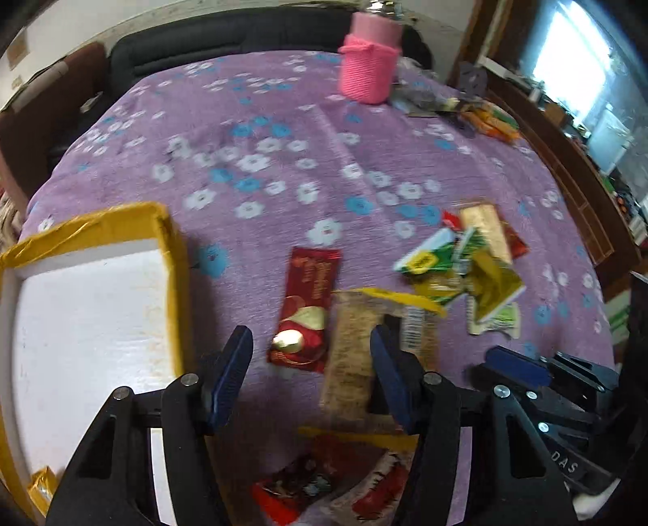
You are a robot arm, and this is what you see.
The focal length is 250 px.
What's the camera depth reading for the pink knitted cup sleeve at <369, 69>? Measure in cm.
~25.9 centimetres

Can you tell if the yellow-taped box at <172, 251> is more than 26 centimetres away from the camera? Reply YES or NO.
NO

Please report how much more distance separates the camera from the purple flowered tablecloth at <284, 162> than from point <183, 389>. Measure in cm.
~14.9 centimetres

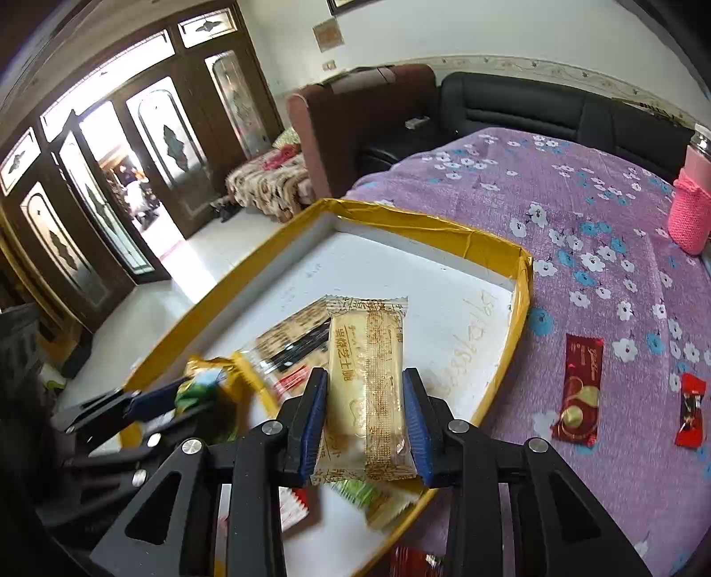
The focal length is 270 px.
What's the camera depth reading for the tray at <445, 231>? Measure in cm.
~22.2 centimetres

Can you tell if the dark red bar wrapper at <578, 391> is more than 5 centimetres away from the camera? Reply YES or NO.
YES

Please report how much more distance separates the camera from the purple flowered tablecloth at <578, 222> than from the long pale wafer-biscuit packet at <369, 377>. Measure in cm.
~10.1 centimetres

